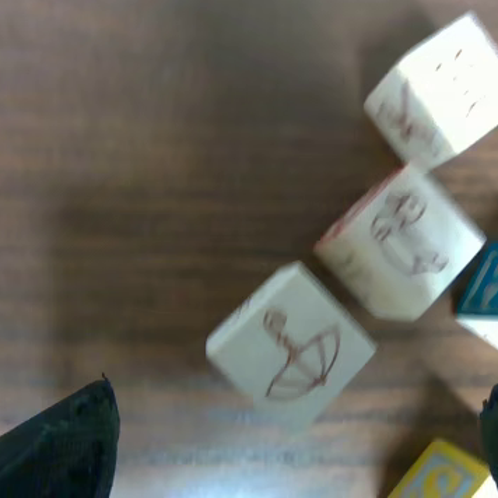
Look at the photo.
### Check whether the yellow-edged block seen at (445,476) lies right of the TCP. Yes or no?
Yes.

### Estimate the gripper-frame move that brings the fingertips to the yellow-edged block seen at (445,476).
Right by 4.2 centimeters; down by 4.3 centimeters; forward by 1.6 centimeters.

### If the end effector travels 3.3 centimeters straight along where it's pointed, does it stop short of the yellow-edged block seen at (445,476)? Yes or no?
No.

